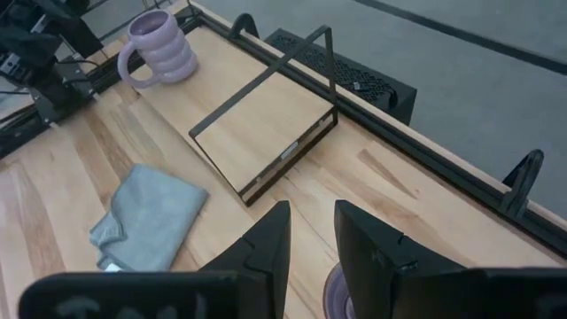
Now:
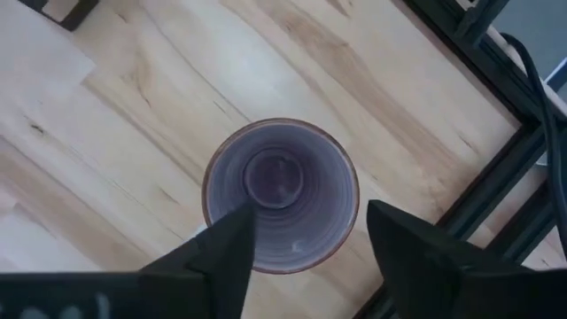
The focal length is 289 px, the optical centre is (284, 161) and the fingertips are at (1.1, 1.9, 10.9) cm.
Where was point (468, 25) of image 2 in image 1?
[508, 202]
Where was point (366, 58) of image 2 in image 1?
[433, 225]
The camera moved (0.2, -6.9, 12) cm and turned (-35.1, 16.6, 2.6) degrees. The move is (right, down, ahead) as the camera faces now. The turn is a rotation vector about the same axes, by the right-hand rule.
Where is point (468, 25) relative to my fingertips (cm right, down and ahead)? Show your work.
Match in image 1: (508, 202)
Lens distortion: small
Without the rotation = (508, 202) rotated by (35.1, -16.6, -2.6) degrees = (408, 13)
Disparity in x = 408 - 468 = -60 px
Pixels from centre = 408 - 284 = 124 px
Depth = (focal length * move right - pixels from centre * move ahead) / disparity = (289 * 0.2 - 124 * 12) / (-60) = (57.8 - 1488) / (-60) = -1430.2 / (-60) = 23.8 cm
Right of the camera ~ 15.3 cm
Down from the camera ~ -11.4 cm
From the fingertips = (right, down, depth) - fingertips = (15.3, -11.4, 23.8) - (1.1, 1.9, 10.9) = (14.2, -13.3, 12.9) cm
If I closed now, would that point be between the fingertips? no
